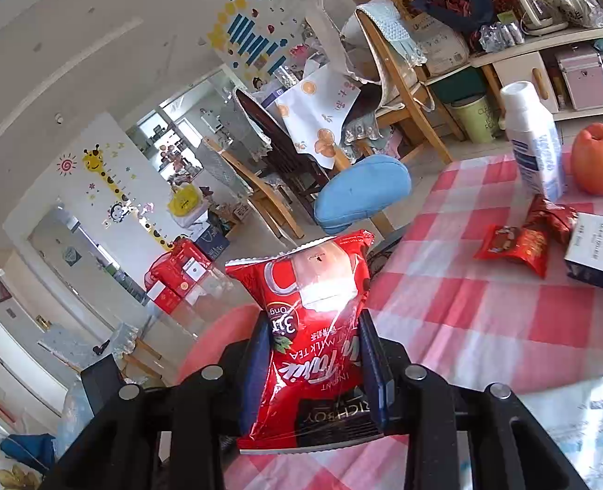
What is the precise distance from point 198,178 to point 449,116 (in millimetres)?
2975

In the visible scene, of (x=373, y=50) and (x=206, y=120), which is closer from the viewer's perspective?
(x=373, y=50)

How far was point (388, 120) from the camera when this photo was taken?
1.252m

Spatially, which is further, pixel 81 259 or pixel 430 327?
pixel 81 259

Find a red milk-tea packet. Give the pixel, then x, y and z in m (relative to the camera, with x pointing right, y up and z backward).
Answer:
[313,309], at (0.005, -0.025, -0.109)

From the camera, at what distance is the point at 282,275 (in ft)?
0.366

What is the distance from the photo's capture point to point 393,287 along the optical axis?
1.106 feet

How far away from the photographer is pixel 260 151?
1.473m

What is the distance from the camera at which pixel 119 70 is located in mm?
2242

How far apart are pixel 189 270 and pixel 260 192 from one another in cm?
154.2

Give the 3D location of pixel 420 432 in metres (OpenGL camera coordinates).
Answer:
(0.027, -0.044, -0.052)

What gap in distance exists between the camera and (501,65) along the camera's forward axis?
0.820 meters

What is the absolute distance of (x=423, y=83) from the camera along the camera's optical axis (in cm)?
124.9

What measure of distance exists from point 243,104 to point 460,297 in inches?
50.86

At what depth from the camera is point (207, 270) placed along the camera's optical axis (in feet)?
9.927

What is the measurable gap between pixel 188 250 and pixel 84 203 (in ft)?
4.868

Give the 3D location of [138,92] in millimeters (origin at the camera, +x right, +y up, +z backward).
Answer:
(-2208, 2035, -2984)
